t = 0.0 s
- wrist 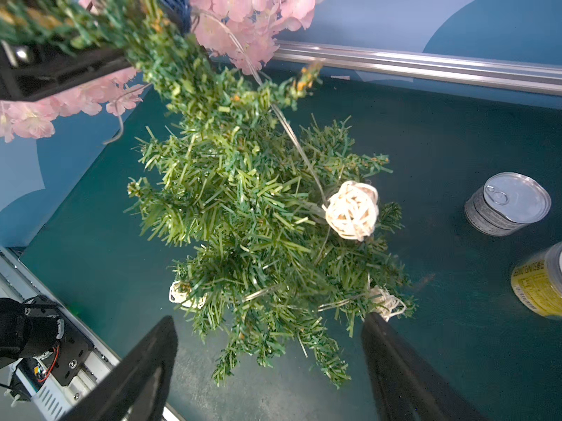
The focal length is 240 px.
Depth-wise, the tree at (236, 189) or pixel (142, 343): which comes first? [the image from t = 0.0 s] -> Should be pixel (142, 343).
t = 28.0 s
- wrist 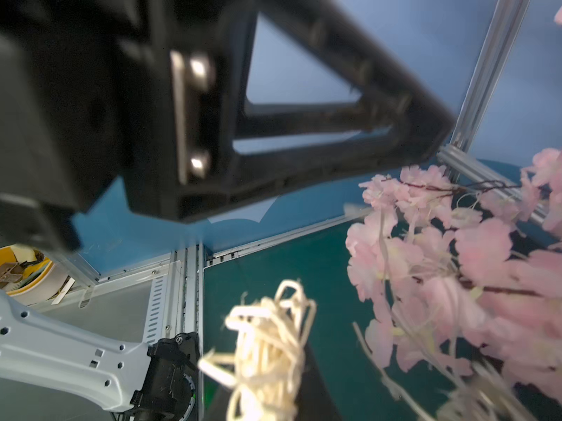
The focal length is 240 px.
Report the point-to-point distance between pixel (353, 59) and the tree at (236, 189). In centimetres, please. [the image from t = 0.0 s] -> They're about 52.0 cm apart.
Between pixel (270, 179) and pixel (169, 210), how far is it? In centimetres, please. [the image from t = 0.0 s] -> Somewhere around 6.5 cm.
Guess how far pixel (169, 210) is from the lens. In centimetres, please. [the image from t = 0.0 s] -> It's 14.2 cm away.
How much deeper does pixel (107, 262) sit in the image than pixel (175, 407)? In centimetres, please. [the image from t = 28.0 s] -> Approximately 25.0 cm.
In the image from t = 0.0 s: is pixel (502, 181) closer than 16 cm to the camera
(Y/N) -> N
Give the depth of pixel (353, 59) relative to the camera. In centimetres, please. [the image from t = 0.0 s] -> It's about 52.6 cm away.
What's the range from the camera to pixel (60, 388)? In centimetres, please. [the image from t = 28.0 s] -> Estimated at 25.9 cm.
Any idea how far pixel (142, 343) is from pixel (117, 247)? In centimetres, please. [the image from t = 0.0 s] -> Approximately 54.6 cm.
